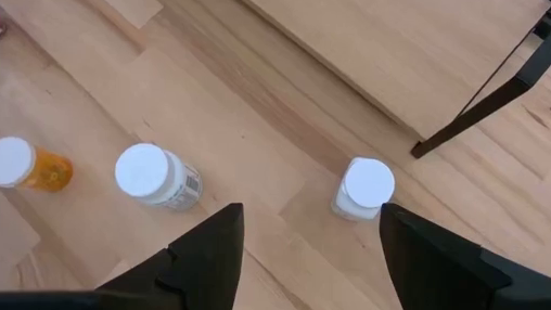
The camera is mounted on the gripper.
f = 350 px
how far sideways is the small white-capped bottle from the tool tip
No need to be exact. Write numbers in words. -> Right: five centimetres.
Along the approach vector, what's the offset from the TCP to the small white-capped bottle? No need to be exact. Write numbers in words. -> Fifteen centimetres.
